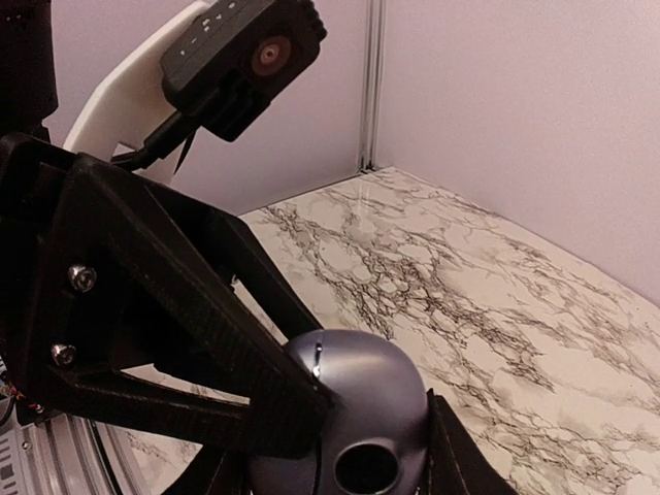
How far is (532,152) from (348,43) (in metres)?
0.45

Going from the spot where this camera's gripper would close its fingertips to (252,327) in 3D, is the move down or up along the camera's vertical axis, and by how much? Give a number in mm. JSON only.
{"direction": "up", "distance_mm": 34}

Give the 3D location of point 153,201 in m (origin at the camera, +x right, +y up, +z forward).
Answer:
(-0.043, 0.011, 0.083)

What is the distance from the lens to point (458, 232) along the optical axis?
59.1cm

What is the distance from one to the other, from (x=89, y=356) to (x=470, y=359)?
0.38 m

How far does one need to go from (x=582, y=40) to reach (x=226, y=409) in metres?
0.67

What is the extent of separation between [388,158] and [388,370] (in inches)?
32.06

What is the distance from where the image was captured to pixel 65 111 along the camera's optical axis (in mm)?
416

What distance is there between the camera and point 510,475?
247 millimetres

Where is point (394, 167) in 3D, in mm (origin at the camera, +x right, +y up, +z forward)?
(175, 187, 832)

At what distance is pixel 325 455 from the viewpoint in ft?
0.23

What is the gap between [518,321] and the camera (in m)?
0.41

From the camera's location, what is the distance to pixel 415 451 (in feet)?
0.24

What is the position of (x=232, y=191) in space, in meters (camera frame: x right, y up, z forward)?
(-0.177, 0.107, 0.690)

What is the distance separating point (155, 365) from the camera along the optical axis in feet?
0.40

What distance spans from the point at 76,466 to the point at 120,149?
0.32 meters

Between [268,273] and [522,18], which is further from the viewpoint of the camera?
[522,18]

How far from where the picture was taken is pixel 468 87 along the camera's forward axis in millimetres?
610

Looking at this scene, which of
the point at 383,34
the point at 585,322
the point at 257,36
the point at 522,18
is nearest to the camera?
the point at 257,36

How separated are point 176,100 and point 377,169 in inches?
31.67

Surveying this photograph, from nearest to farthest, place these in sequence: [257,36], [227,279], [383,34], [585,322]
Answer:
[257,36] < [227,279] < [585,322] < [383,34]

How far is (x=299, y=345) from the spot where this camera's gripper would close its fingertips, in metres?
0.03

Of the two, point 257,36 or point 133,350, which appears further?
point 133,350

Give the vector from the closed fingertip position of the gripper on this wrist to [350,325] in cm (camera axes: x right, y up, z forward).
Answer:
(3.3, -4.3, 32.1)

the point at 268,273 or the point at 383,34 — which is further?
the point at 383,34

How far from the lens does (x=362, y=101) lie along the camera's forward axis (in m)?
0.80

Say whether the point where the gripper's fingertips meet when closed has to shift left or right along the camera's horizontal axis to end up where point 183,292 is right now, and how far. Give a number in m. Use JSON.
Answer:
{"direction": "left", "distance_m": 0.030}
